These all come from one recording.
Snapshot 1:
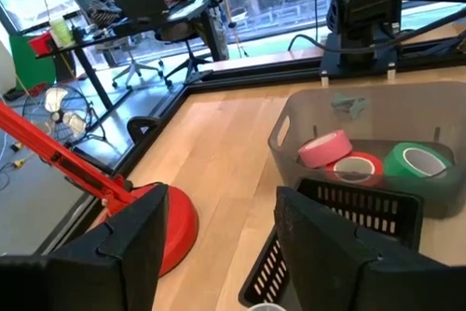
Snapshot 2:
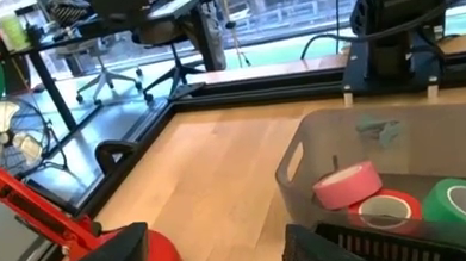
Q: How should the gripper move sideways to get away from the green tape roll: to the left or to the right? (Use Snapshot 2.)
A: left
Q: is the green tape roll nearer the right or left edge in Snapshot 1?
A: right
